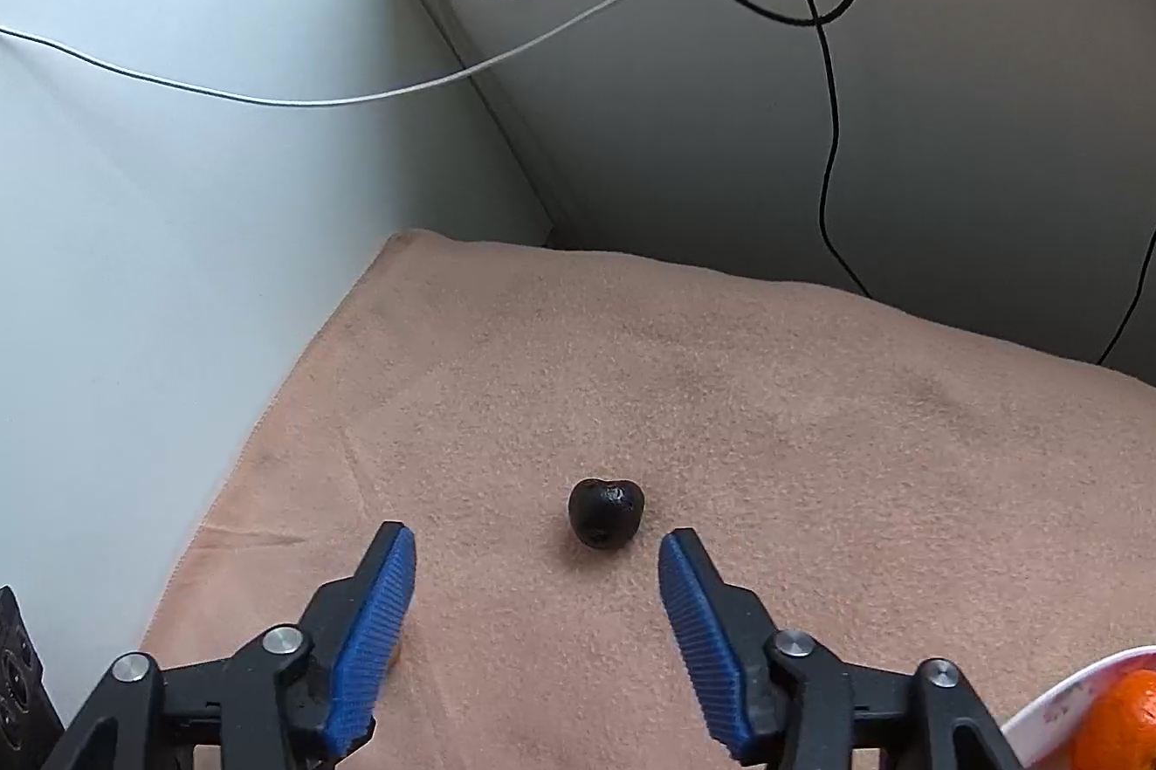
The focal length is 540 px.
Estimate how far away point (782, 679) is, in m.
0.067
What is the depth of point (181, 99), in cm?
21.5
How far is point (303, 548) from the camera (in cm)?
25.7
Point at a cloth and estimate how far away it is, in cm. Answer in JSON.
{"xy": [913, 489], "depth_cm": 15.2}
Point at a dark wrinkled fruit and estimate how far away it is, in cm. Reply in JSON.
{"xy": [603, 509], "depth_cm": 18.3}
